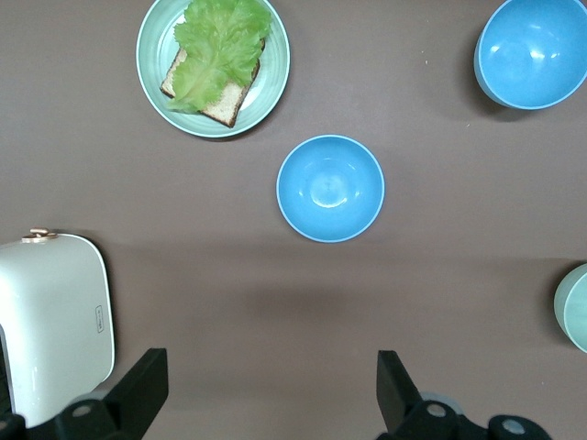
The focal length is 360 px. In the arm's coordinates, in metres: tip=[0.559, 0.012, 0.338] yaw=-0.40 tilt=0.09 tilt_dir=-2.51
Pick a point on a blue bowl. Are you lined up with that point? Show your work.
Blue bowl: pixel (330, 189)
Where the gripper would land: (299, 233)
Gap right in the image ≈ 0.042 m
Gap up in the image ≈ 0.054 m
Image right, in the arm's axes = (cos(yaw), sin(yaw)) = (cos(-0.40), sin(-0.40)) = (0.921, -0.389)
Image up, in the arm's axes = (-sin(yaw), cos(yaw)) = (0.389, 0.921)
Move = gap right × image right + gap up × image up = 0.042 × (0.921, -0.389) + 0.054 × (0.389, 0.921) = (0.060, 0.033) m
Goal = tip + move = (0.559, 0.012) + (0.060, 0.033) = (0.619, 0.045) m
Distance to move = √(0.060² + 0.033²) = 0.068 m
Lined up (within 0.02 m)? 0.068 ≥ 0.02, so no
